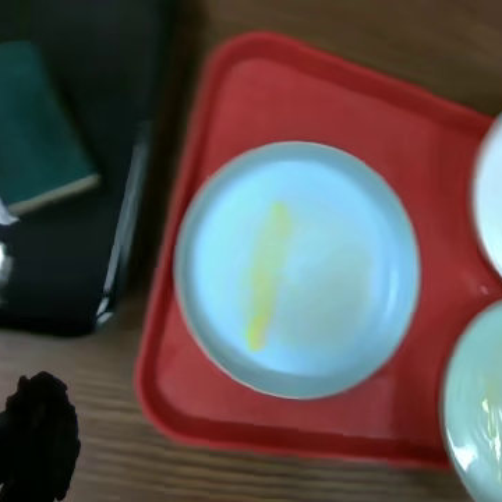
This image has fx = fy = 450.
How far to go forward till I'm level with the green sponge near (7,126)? 195 mm along the approach axis.
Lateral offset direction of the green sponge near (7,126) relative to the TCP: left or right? Left, I think.
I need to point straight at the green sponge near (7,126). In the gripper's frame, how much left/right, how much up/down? Move the gripper 169 mm to the left and 23 mm up.
